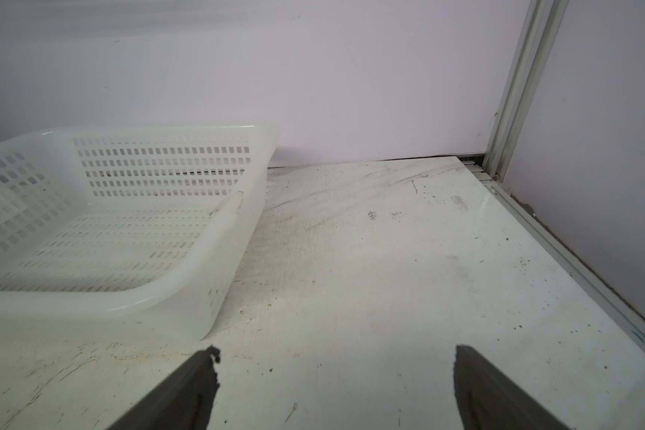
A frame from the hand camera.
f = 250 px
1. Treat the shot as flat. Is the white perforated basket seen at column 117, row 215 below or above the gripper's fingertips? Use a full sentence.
The white perforated basket seen at column 117, row 215 appears above the gripper's fingertips in the shot.
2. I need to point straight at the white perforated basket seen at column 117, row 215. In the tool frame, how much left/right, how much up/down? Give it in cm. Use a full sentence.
Move the gripper 30.8 cm to the left and 6.8 cm down.
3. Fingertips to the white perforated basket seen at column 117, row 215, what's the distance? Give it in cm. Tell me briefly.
40.7 cm from the fingertips.
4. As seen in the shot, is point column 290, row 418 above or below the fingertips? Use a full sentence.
Point column 290, row 418 appears below the fingertips in the shot.
